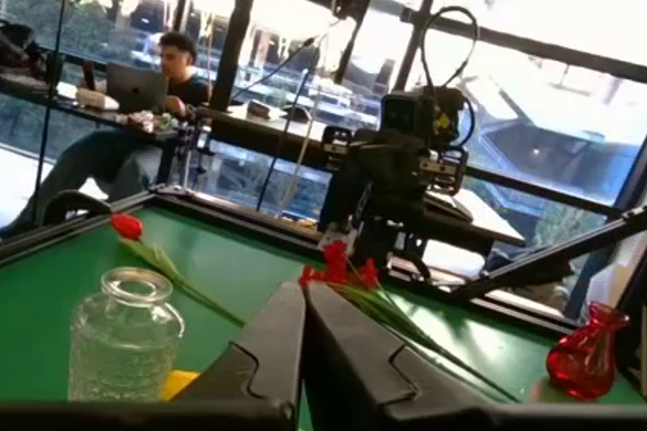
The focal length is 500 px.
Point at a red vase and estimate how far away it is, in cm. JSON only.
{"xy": [580, 361], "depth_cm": 57.9}
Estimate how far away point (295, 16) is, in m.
1.323
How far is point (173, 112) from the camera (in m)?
2.609
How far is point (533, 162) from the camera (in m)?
3.236
